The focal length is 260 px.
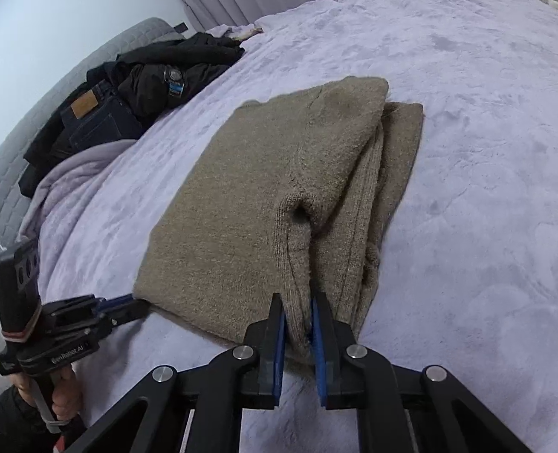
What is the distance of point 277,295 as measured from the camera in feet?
0.389

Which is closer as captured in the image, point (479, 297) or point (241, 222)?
point (479, 297)

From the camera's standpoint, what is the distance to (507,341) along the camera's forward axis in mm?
76

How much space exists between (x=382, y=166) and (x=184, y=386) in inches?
6.82

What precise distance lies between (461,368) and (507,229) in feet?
0.271

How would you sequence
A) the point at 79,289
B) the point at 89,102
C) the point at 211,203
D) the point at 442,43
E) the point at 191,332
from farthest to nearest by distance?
1. the point at 89,102
2. the point at 79,289
3. the point at 442,43
4. the point at 211,203
5. the point at 191,332

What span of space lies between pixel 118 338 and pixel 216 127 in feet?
1.097

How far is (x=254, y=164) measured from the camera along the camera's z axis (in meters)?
0.217

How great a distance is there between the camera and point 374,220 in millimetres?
149

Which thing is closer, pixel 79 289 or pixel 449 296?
pixel 449 296

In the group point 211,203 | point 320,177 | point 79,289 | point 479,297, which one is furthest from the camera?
point 79,289

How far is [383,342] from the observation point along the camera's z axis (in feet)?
0.365

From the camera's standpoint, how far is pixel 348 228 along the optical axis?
13.7 centimetres

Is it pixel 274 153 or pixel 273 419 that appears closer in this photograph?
pixel 273 419

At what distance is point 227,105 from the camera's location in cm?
43.3

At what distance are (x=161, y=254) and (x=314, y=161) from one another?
0.494 ft

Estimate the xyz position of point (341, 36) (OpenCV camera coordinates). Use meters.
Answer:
(0.118, -0.390, 0.421)

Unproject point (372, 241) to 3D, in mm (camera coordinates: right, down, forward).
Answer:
(53, 9, 142)

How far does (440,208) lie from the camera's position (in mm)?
139

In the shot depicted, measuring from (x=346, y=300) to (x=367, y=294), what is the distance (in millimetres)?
15

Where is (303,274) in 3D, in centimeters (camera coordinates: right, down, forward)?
(1.1, 2.2, 11.9)

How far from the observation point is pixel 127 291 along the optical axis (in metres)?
0.257

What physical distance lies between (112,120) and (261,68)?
0.502 meters
